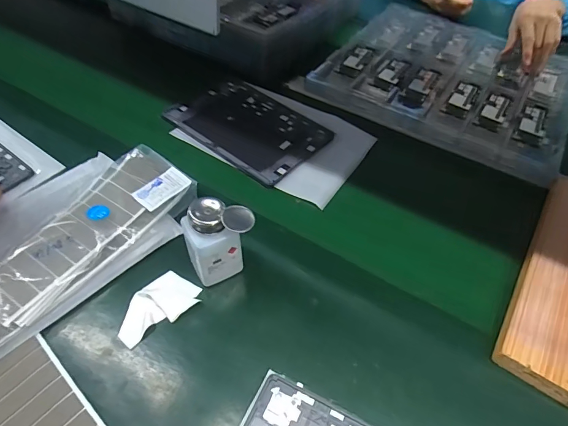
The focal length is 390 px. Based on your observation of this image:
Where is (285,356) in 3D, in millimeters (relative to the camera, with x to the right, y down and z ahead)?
(2, 151, 406)

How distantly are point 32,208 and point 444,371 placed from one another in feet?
1.745

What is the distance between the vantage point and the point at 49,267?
1.413ft

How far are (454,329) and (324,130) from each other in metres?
0.373

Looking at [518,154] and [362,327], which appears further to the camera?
[518,154]

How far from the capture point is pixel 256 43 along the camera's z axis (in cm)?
69.4

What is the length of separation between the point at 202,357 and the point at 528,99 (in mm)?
720

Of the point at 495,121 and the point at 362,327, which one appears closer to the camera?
the point at 362,327

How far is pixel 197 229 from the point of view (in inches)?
16.11

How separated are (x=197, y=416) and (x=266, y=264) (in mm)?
178

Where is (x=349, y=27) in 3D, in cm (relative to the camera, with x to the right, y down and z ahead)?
(14.9, -42.1, 88.1)

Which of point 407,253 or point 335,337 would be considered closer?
point 335,337

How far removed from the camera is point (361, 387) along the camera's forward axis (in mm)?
395

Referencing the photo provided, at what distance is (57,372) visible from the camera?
0.390 metres

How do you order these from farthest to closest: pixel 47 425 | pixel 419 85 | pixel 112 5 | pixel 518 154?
pixel 112 5
pixel 419 85
pixel 518 154
pixel 47 425

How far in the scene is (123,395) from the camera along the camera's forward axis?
1.253ft

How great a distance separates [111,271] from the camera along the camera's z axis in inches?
17.96

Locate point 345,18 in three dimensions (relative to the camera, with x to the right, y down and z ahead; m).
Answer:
(0.141, -0.444, 0.883)

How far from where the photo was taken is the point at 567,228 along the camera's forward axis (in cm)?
51.2

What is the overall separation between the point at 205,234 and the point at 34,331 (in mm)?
210

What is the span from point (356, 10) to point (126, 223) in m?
0.758

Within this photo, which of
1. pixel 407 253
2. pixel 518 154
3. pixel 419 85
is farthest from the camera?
pixel 419 85

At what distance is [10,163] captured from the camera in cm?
55.7
